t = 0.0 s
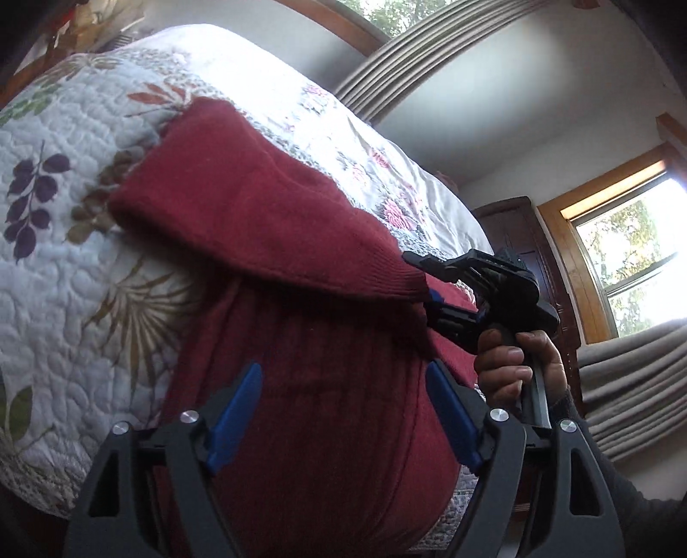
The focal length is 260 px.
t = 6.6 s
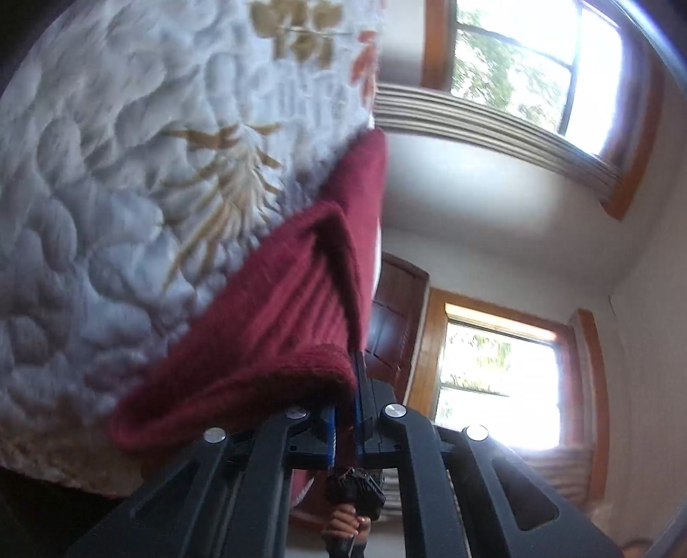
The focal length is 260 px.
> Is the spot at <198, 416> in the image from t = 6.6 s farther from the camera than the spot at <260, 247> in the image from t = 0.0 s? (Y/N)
N
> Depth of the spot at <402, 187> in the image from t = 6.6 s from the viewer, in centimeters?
200.1
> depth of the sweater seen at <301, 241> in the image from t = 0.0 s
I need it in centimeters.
22.9
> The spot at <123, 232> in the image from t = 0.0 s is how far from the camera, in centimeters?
14.7
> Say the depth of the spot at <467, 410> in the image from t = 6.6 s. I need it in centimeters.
147.2
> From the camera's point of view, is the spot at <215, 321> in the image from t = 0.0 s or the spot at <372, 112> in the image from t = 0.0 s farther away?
spot at <372, 112> in the image from t = 0.0 s
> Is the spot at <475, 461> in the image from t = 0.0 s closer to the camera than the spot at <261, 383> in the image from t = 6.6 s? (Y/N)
Y
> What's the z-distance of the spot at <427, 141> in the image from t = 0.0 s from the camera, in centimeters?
170.5
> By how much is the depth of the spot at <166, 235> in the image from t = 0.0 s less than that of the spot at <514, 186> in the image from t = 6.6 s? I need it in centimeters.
141.3
